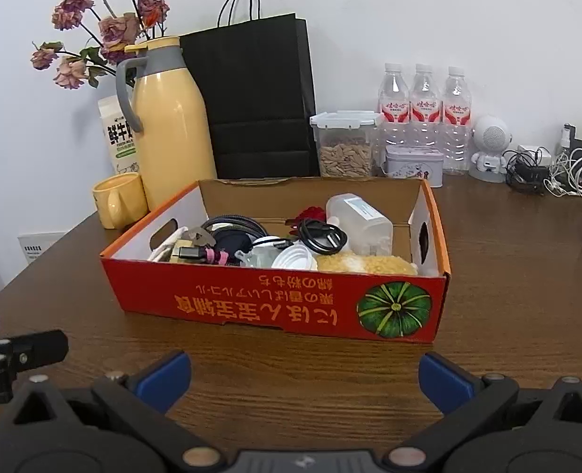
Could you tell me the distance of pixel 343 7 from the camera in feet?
1.953

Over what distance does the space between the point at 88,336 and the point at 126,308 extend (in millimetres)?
55

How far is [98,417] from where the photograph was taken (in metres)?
0.071

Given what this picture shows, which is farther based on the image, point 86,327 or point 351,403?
point 86,327

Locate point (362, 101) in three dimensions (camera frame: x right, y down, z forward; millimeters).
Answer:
(144, -283, 681)

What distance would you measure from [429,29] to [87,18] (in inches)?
33.08

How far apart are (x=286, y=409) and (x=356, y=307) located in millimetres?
95

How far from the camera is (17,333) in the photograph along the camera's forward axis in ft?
1.091

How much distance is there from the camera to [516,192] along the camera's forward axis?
56.3cm

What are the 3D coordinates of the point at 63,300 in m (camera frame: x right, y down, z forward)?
(-0.304, 0.076, 0.389)

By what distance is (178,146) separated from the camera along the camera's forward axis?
55.4 centimetres

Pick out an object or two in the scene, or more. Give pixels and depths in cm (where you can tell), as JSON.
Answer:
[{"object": "clear plastic container", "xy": [360, 221]}, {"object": "white round lid", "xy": [294, 257], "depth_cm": 29.6}]

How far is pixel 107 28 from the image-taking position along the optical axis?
0.492m

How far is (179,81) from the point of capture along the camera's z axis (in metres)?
0.529

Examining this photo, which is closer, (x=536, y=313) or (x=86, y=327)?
(x=536, y=313)

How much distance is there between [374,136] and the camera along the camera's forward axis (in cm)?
59.1

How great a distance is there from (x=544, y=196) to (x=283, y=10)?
0.638 meters

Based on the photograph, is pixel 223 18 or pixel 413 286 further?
pixel 223 18
